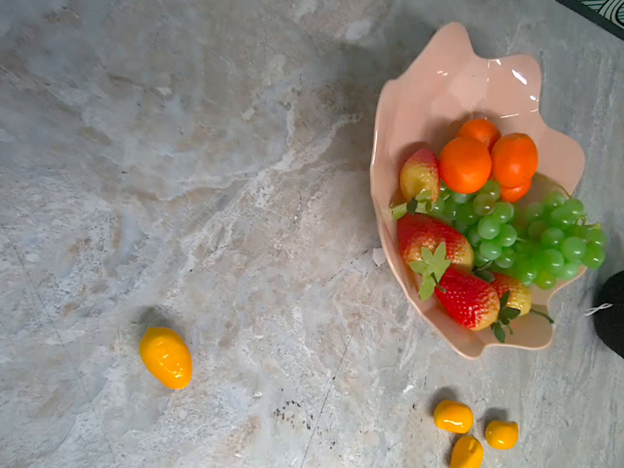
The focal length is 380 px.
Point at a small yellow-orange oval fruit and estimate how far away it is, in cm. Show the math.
Pixel: (164, 352)
Endpoints: (148, 329), (185, 386)
Apparent size = sqrt((185 - 148)**2 + (386 - 329)**2) = 68 px
Physical size ~ 3.9 cm
Depth = focal length * physical size / apparent size = 380 * 3.9 / 68 = 21.8 cm
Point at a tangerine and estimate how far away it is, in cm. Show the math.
Pixel: (464, 156)
Endpoints: (439, 158), (489, 172)
Apparent size = sqrt((489 - 439)**2 + (172 - 158)**2) = 52 px
Physical size ~ 4.2 cm
Depth = focal length * physical size / apparent size = 380 * 4.2 / 52 = 30.7 cm
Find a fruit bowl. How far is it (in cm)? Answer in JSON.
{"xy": [452, 87], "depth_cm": 33.3}
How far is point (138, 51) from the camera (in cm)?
24.5
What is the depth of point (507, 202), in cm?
33.7
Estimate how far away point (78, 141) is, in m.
0.23
